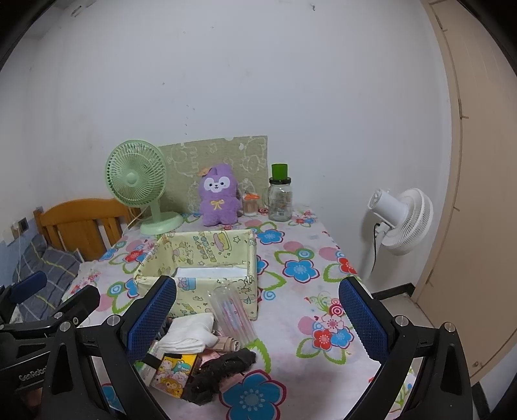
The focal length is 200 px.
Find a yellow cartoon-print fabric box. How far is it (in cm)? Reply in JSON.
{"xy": [210, 248], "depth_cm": 40.9}
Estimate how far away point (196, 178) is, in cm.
73.5
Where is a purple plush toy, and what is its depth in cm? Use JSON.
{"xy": [219, 204], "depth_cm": 64.0}
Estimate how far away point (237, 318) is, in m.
0.249
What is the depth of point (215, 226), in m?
0.653
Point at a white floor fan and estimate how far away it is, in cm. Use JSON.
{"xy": [406, 215], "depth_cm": 60.8}
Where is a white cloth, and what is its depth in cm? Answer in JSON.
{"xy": [189, 334], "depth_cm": 21.7}
